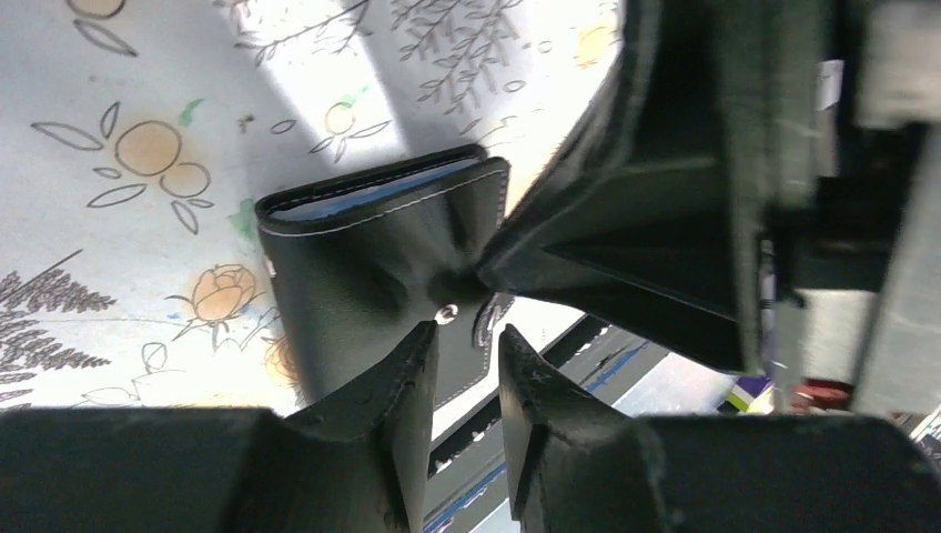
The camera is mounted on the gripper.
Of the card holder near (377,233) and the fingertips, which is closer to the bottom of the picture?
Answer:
the fingertips
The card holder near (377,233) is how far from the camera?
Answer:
128 millimeters
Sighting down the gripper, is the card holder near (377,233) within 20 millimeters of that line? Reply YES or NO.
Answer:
NO
